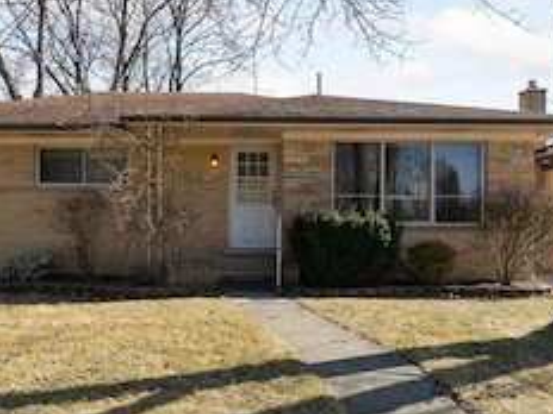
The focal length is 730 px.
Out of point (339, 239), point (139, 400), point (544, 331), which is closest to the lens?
point (139, 400)

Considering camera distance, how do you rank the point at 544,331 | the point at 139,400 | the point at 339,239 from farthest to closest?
the point at 339,239, the point at 544,331, the point at 139,400

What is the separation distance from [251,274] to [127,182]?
112 inches

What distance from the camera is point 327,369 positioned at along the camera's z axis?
6.48m

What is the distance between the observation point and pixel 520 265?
13022 millimetres

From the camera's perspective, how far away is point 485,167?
13450 mm

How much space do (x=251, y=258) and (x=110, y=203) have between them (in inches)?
111

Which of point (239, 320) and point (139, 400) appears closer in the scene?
point (139, 400)

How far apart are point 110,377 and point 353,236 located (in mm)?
6894

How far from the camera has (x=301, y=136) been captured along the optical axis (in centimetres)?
1314

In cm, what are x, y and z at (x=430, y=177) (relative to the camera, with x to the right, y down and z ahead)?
(270, -52, 1350)

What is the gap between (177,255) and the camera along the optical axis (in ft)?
43.2

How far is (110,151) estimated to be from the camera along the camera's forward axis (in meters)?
13.6

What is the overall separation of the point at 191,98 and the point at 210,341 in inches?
355

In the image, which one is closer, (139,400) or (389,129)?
(139,400)

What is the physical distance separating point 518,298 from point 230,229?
5152 millimetres

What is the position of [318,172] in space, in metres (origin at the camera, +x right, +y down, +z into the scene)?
(0.70, -0.61, 13.22)

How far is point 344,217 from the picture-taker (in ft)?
40.5

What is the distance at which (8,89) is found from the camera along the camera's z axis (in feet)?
80.8

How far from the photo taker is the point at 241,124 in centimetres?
1285

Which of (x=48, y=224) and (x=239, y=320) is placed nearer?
(x=239, y=320)

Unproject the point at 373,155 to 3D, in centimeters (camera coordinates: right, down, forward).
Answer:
(169, -91, 1349)

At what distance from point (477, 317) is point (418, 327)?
1.28 meters
